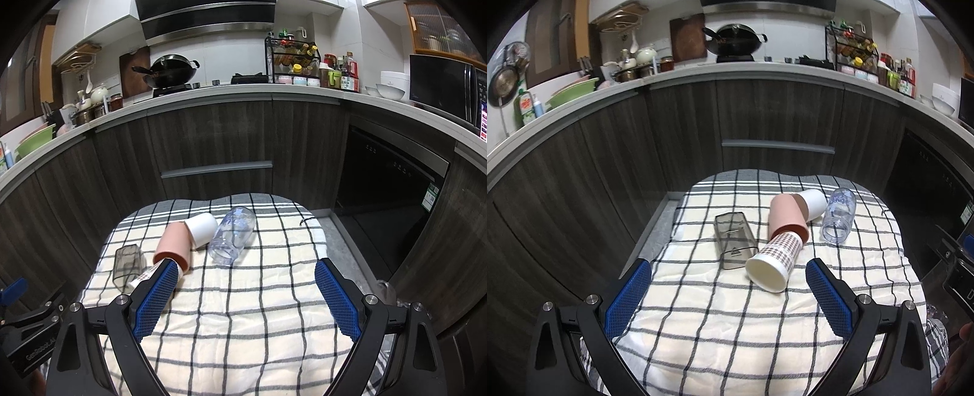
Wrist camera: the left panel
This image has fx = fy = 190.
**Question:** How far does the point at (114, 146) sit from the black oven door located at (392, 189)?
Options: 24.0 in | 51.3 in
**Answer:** 51.3 in

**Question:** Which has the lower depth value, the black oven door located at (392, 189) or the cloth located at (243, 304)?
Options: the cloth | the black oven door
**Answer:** the cloth

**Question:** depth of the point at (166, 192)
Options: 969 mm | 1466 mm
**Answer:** 969 mm

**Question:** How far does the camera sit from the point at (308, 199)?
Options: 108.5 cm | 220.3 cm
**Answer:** 108.5 cm

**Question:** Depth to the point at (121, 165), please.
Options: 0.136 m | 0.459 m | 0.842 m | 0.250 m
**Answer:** 0.842 m

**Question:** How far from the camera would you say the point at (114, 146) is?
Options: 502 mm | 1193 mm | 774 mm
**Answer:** 774 mm

